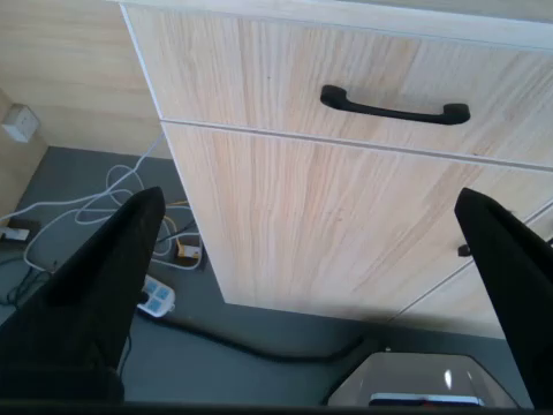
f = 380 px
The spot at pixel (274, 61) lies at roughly 303 millimeters from the camera.
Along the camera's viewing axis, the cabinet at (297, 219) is 533 millimeters out.
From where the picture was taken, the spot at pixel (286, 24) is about 273 millimeters away.
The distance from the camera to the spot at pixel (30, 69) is 925 millimeters.
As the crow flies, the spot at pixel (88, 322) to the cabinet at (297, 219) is 462 millimeters.
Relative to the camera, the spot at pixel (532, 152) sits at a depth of 362 millimeters.
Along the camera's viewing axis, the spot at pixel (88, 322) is 77 millimeters out.
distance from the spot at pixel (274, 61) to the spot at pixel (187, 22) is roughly 71 millimeters
